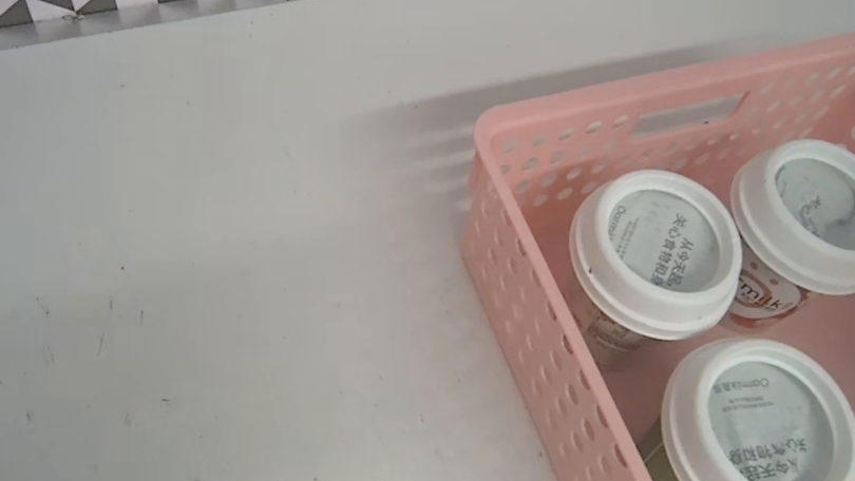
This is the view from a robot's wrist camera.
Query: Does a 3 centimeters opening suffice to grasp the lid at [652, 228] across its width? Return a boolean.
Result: False
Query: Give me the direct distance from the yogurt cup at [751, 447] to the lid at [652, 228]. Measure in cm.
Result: Just about 9.2 centimeters.
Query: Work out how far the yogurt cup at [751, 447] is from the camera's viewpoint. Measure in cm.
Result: Maybe 27.2 centimeters.
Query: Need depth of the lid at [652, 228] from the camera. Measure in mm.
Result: Approximately 313 millimeters.
